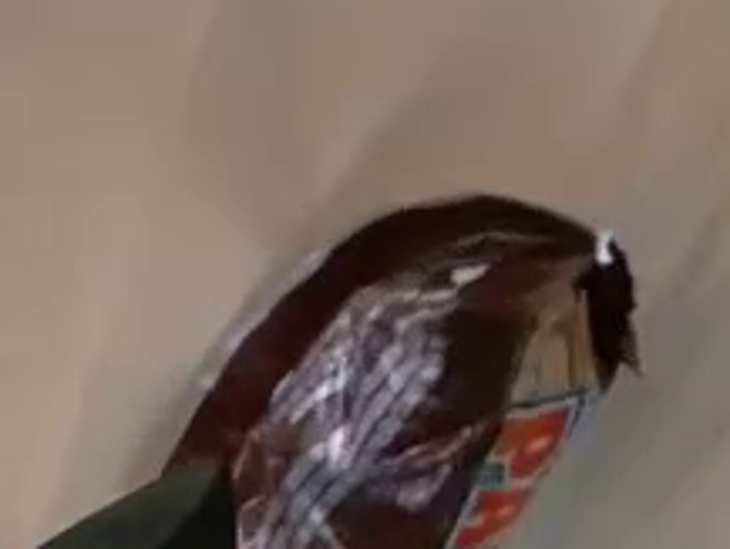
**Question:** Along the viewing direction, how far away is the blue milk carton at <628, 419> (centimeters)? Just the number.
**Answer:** Blue milk carton not visible.

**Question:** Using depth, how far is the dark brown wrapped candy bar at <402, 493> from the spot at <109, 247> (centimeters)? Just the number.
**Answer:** 5.0

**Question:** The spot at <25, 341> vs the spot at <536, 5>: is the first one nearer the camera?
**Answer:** No.

